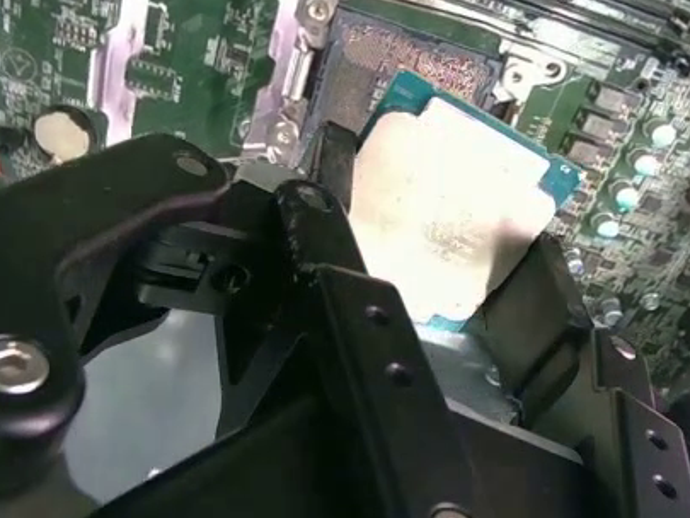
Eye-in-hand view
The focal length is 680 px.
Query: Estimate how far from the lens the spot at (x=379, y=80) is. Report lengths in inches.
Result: 9.2in
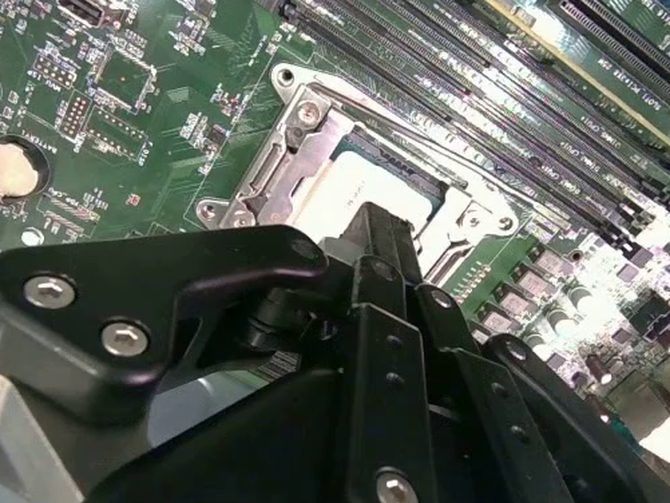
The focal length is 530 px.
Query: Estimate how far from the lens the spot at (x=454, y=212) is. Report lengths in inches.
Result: 7.5in
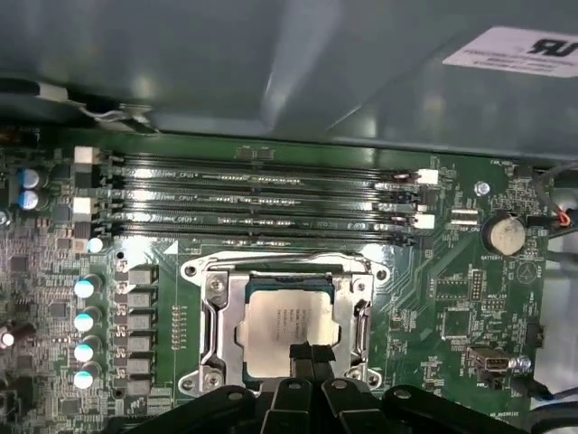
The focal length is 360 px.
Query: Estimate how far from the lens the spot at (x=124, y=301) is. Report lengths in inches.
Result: 6.6in
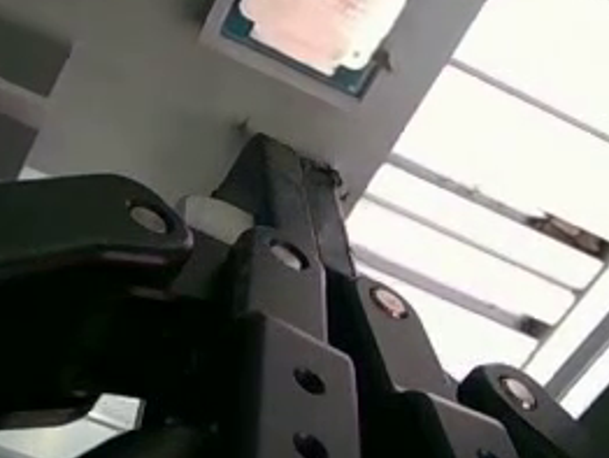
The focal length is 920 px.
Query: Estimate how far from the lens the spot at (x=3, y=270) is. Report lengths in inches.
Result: 3.5in
